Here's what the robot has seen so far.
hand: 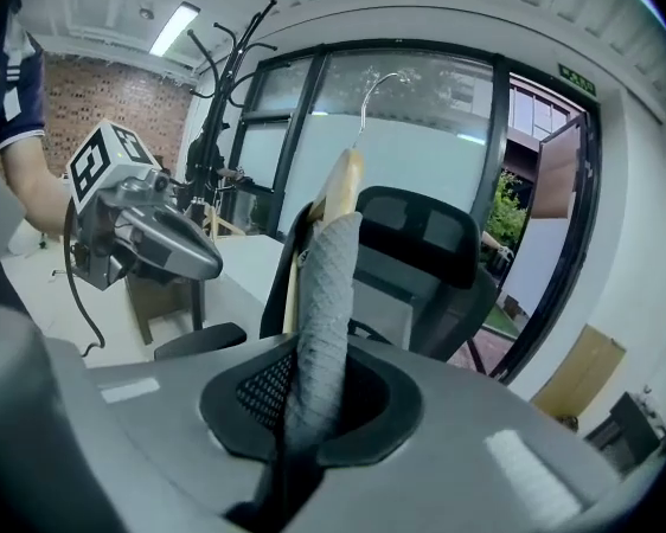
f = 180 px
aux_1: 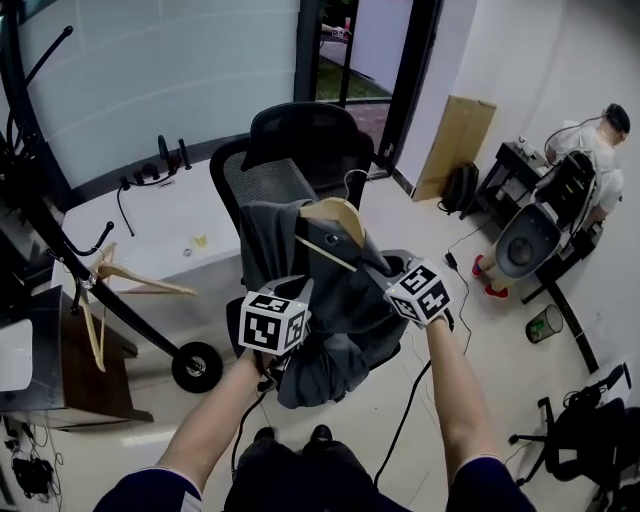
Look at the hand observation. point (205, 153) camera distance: 432 millimetres
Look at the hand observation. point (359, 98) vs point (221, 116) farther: Point (359, 98)
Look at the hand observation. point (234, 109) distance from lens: 1458 millimetres
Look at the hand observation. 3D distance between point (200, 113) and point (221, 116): 2484 millimetres
